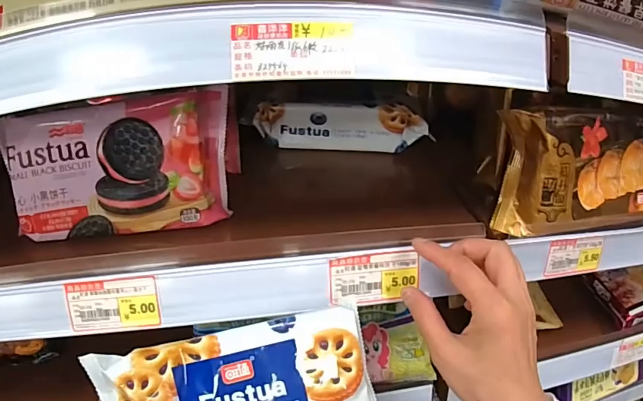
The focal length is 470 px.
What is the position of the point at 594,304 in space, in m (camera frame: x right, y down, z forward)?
(0.378, 0.133, 0.562)

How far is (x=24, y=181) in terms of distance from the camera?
0.311 metres

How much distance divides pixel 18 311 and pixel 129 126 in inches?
6.27

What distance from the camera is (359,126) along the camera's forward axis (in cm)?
45.7

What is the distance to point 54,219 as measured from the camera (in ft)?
1.066

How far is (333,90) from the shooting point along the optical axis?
474mm

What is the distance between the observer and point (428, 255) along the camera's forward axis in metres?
0.320

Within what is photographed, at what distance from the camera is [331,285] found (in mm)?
338

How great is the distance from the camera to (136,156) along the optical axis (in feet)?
1.066

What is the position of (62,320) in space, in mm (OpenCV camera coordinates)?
(-190, 81, 298)

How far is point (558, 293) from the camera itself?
567mm

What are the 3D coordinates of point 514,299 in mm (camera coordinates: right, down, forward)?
(126, 62, 284)

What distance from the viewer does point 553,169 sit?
345 millimetres
